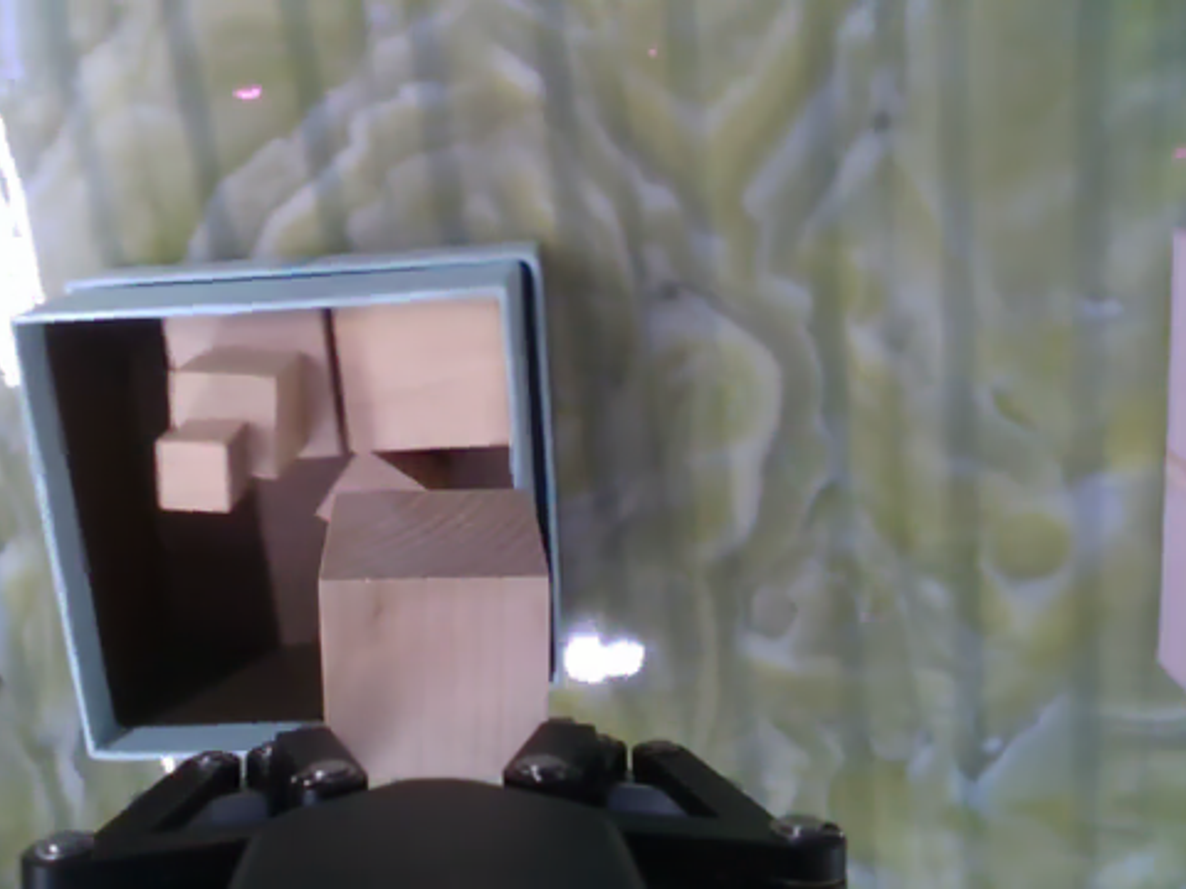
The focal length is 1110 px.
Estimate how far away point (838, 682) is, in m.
0.409
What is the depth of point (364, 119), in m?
0.366
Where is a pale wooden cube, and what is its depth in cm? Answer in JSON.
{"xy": [475, 591], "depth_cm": 16.3}
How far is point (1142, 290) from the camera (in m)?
0.355
